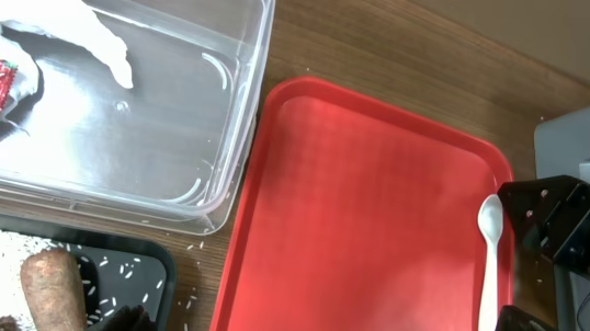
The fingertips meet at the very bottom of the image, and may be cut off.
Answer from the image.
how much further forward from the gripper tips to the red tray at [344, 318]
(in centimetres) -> Around 17.5 cm.
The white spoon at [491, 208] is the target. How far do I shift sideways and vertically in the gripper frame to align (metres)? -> Right: 0.189 m, down: 0.115 m.
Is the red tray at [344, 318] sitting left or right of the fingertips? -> Right.
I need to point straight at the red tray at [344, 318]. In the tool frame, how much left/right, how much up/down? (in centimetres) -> Right: 1.8 cm, down: 17.1 cm.
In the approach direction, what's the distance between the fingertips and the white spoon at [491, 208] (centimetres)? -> Around 28.7 cm.
